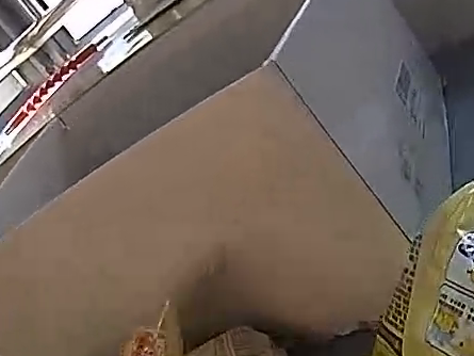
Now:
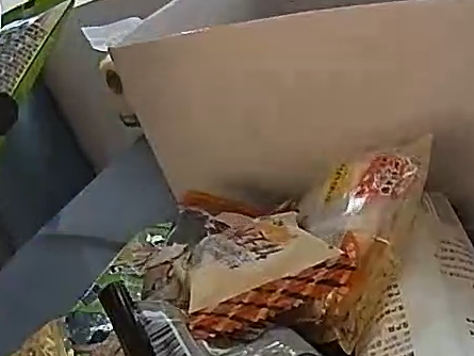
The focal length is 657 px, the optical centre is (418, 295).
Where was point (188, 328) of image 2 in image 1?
out of view
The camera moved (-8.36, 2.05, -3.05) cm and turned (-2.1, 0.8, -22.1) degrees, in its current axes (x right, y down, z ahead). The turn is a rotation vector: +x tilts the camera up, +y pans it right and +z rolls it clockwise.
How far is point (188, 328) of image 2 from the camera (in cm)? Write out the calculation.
Same point in image 1: out of view, so can't triangulate
Depth by eye ≈ 20.4 cm
